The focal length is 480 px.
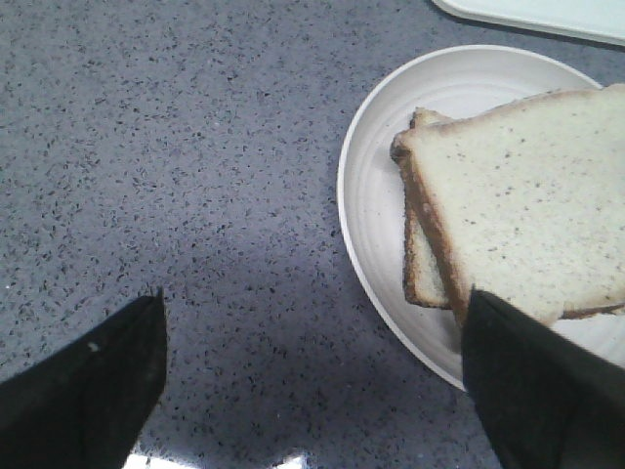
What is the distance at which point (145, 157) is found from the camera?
0.826ft

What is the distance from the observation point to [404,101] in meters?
0.278

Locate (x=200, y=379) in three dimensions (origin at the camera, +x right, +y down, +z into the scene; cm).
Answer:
(-5.2, 7.6, 22.1)

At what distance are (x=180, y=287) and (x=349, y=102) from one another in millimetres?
143

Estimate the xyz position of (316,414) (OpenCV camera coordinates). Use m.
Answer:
(0.002, 0.094, 0.224)

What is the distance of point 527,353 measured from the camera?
82 mm

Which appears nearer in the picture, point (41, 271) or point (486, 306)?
point (486, 306)

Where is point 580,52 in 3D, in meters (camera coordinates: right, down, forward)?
(0.182, -0.109, 0.329)

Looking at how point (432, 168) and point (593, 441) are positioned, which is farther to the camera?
point (432, 168)

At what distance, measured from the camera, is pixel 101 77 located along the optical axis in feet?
0.862

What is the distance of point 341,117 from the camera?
280 millimetres

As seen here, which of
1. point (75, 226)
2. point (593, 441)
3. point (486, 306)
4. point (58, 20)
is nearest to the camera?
point (593, 441)

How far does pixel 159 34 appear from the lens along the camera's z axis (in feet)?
0.913

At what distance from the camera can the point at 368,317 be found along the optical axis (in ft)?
0.799

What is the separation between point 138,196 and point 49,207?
0.135 ft

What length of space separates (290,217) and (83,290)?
0.345 ft

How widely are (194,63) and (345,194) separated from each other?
0.395ft

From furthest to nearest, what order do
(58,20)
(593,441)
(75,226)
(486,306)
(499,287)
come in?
(58,20) → (75,226) → (499,287) → (486,306) → (593,441)

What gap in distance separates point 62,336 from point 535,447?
204 mm

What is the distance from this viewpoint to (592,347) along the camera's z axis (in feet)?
0.827

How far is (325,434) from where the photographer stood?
0.726 feet

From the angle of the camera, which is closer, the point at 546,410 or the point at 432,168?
the point at 546,410

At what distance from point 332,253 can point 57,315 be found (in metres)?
0.133
